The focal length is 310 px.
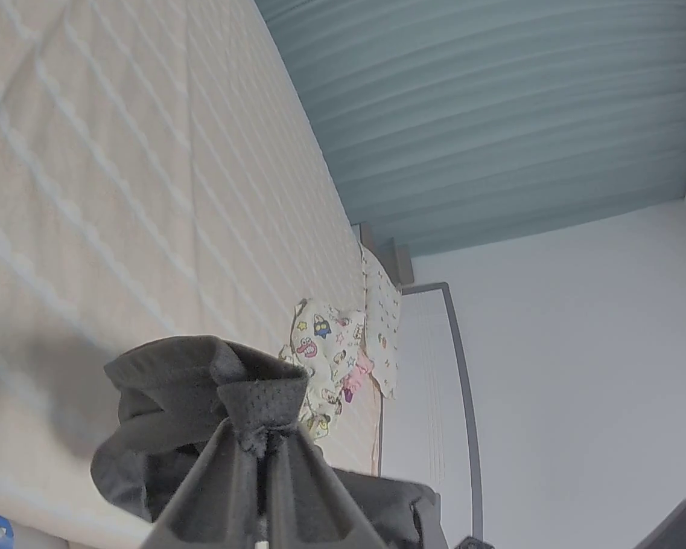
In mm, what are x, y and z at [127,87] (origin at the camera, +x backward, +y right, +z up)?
(-301, -267, 247)

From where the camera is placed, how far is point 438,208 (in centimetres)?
198.5

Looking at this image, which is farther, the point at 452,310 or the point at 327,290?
the point at 452,310

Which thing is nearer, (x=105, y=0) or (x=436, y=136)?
(x=105, y=0)

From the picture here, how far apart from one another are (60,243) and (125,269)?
81mm

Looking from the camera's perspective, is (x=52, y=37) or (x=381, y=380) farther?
(x=381, y=380)

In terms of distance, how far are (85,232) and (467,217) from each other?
2109 mm

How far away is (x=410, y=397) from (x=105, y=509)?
1490 millimetres

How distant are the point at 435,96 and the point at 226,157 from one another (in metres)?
1.366

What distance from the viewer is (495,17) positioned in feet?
3.897

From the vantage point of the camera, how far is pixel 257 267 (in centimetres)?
58.7

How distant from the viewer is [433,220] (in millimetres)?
2055

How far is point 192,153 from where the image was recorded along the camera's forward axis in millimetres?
428

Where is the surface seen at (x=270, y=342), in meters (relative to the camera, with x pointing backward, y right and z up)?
(-0.592, -0.137, -0.133)

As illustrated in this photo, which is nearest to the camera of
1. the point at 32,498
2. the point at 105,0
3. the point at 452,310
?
the point at 32,498

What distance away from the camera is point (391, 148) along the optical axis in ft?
5.578

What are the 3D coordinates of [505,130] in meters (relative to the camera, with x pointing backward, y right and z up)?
(-1.593, 0.922, 0.758)

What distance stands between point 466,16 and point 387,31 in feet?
1.281

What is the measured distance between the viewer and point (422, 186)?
187.0 cm

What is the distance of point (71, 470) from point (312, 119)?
5.656 ft

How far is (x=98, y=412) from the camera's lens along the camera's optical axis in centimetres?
22.0

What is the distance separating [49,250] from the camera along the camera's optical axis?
0.194m

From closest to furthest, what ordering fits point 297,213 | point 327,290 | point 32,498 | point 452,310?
1. point 32,498
2. point 297,213
3. point 327,290
4. point 452,310
